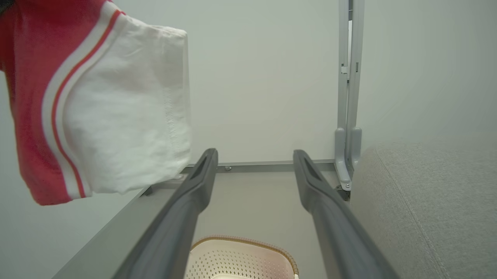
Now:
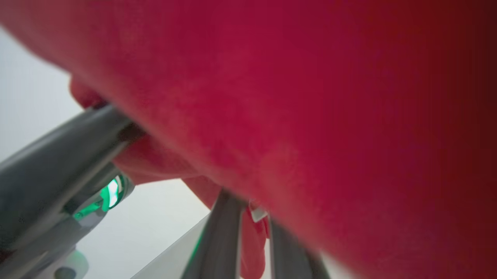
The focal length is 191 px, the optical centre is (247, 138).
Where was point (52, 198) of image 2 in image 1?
out of view
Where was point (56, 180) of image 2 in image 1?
out of view
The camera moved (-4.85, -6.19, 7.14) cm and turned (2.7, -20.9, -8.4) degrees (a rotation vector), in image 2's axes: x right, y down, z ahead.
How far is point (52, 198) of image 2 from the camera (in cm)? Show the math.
In image 1: out of view, so can't triangulate
Estimated depth ≈ 6.5 cm
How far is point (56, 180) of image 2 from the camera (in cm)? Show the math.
In image 1: out of view, so can't triangulate
Estimated depth ≈ 6.5 cm
